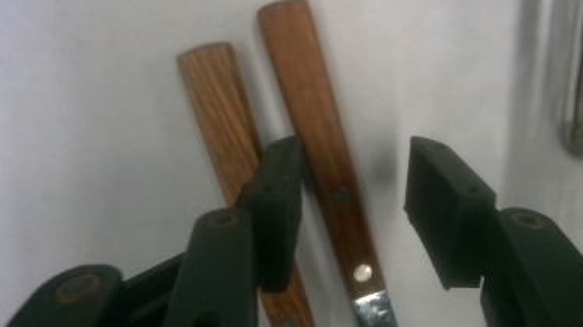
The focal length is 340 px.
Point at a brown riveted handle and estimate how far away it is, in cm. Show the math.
Pixel: (286, 19)
Opposite edges: (279, 2), (374, 291)
Size in the image = √((374 - 279)² + (291 - 2)²) = 304 px
Physical size ≈ 10.0 cm
Depth = focal length × physical size / size in the image = 340 × 10.0 / 304 = 11.2 cm
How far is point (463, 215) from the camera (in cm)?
6.8
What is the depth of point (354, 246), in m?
0.113
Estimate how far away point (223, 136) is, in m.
0.103
